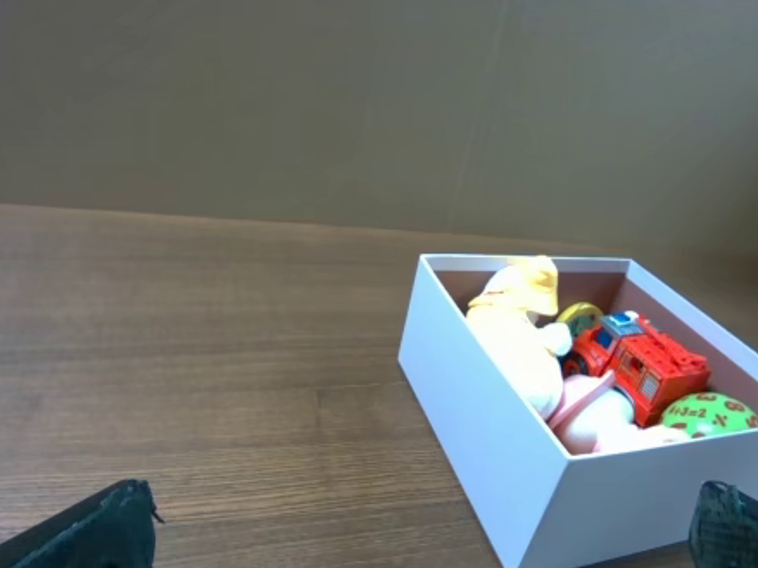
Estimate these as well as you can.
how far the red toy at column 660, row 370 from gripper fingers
31.0 centimeters
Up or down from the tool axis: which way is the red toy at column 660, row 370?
down
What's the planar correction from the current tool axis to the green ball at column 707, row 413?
16.8 centimeters to the right; 13.0 centimeters down
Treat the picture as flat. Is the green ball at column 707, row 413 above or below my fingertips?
above
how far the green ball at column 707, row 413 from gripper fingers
29.4 centimeters
